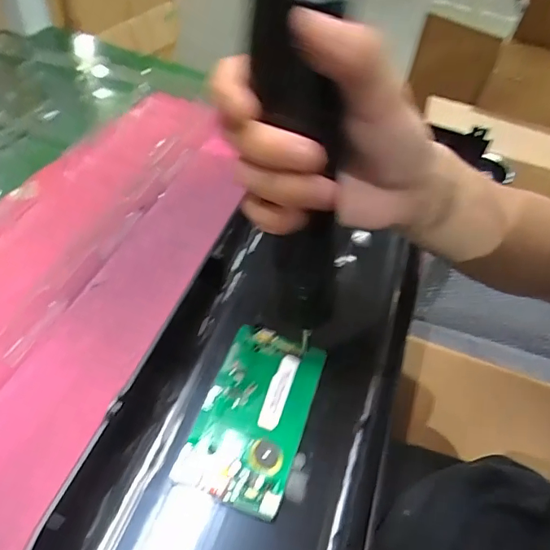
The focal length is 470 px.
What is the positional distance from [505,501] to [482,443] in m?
0.187

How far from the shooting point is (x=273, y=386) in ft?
0.956

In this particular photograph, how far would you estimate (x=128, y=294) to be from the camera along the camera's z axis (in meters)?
0.336

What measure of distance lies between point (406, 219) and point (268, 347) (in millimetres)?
121

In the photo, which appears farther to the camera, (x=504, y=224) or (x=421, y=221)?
(x=504, y=224)

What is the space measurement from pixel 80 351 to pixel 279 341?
130mm

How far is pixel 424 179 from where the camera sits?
240 millimetres

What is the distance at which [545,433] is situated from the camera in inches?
23.06

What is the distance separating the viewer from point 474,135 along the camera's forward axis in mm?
436

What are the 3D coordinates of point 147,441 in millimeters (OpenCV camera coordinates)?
(-72, 94, 265)

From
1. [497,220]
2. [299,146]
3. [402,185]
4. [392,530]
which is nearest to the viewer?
[299,146]

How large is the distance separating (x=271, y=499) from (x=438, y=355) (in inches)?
16.56

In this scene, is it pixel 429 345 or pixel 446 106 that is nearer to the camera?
pixel 429 345

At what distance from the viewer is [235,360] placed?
300 millimetres

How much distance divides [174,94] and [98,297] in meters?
0.326

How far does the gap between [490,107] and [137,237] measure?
3.551 feet

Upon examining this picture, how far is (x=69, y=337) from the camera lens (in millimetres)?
308

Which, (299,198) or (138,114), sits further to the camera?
(138,114)

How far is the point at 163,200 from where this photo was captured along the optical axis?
394 mm

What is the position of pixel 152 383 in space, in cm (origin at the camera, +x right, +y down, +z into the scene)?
(-7.4, 6.6, 28.4)

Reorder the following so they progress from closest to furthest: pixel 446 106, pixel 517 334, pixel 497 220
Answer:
1. pixel 497 220
2. pixel 517 334
3. pixel 446 106

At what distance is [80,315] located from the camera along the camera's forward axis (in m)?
0.321

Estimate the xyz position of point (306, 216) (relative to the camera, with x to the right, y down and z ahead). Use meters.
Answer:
(0.015, -0.028, 0.219)
